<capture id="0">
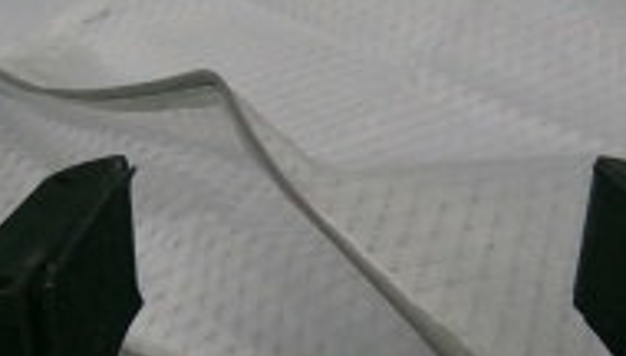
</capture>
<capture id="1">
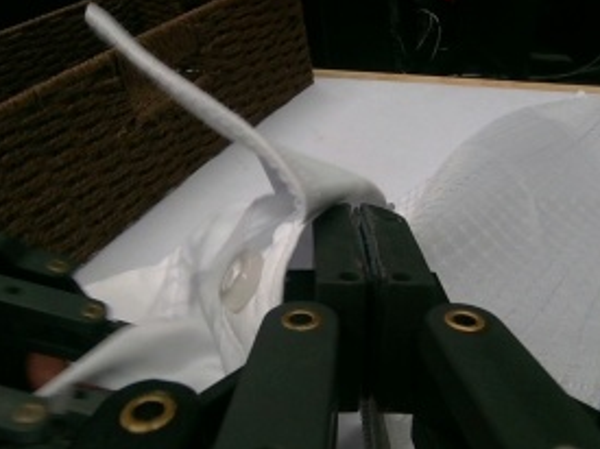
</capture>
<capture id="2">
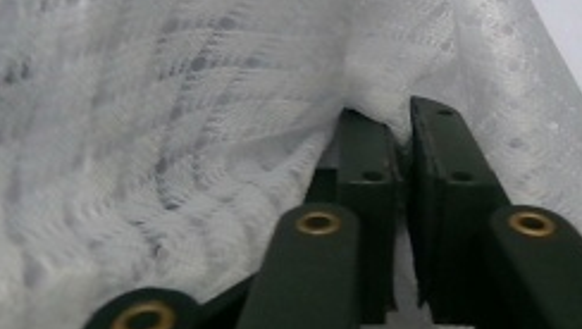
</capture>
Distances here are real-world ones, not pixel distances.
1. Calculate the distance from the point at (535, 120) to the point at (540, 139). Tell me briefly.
Roughly 0.4 cm in a straight line.
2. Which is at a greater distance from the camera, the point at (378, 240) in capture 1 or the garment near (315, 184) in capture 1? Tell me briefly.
The garment near (315, 184) in capture 1.
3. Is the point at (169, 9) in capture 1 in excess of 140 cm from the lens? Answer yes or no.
No.
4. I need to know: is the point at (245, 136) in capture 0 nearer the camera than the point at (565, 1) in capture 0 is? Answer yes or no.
Yes.
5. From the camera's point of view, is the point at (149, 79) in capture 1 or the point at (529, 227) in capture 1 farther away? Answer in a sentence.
The point at (149, 79) in capture 1 is the more distant one.
